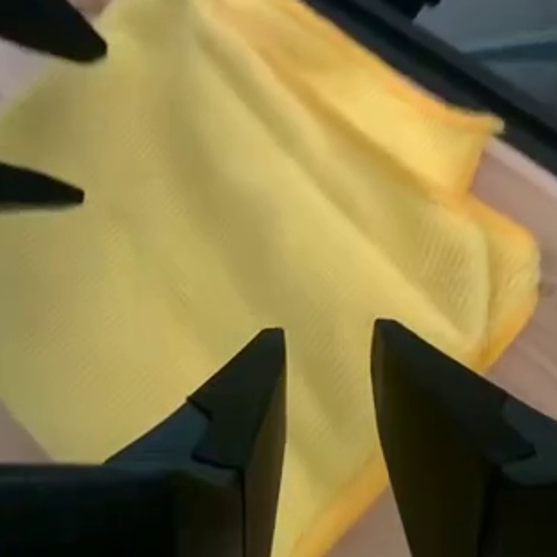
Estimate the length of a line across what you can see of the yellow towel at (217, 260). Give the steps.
Physical size ≈ 15.1 cm
Opposite edges: (47, 451), (388, 70)
Apparent size = √((388 − 47)² + (451 − 70)²) = 511 px
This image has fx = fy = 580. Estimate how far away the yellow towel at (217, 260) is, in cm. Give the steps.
Distance = focal length × physical size ÷ apparent size = 580 × 15.1 ÷ 511 = 17.1 cm
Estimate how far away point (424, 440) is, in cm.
7.8
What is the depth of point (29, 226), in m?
0.17
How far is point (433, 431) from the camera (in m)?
0.07
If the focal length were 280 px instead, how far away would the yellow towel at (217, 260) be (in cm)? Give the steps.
Distance = focal length × physical size ÷ apparent size = 280 × 15.1 ÷ 511 = 8.3 cm
